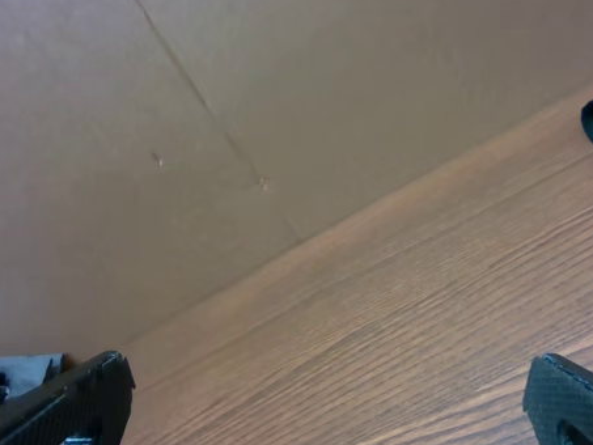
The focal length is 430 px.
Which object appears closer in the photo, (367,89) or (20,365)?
(367,89)

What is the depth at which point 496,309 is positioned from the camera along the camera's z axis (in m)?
0.328

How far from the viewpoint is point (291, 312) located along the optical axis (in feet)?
1.678

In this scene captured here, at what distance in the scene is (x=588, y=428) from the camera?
71 mm

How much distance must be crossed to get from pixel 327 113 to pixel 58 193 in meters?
0.397

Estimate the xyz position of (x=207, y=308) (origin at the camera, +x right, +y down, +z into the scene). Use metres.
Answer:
(-0.135, 0.131, 0.663)

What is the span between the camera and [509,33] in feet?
1.744

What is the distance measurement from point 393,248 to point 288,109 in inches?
9.28

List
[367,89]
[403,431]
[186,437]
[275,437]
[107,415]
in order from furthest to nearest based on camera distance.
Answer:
[367,89], [186,437], [275,437], [403,431], [107,415]

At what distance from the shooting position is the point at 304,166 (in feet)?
1.997

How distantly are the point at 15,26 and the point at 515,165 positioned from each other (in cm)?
62.6

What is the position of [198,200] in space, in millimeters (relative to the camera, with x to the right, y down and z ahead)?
(-141, -32, 630)

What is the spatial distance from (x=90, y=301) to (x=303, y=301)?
1.268ft

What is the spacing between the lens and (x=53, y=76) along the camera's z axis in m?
0.558

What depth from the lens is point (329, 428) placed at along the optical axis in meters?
0.331

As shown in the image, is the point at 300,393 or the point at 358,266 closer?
the point at 300,393

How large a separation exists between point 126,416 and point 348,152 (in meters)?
0.533

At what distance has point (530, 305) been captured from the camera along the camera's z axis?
0.311 metres

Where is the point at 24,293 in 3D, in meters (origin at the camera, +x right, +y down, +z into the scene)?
(-0.425, 0.112, 0.696)

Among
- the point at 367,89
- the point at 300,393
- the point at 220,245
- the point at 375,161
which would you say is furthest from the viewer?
the point at 220,245

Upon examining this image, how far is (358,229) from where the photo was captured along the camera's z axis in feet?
1.930

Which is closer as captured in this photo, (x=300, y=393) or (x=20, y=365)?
(x=300, y=393)

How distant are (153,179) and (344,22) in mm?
336
